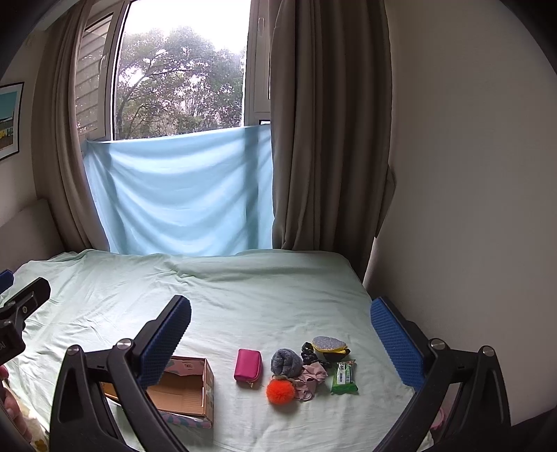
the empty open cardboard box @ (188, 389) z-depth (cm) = 44
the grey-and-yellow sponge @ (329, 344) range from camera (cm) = 56
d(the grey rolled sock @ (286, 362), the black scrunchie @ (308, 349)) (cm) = 9
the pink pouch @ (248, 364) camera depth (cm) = 51
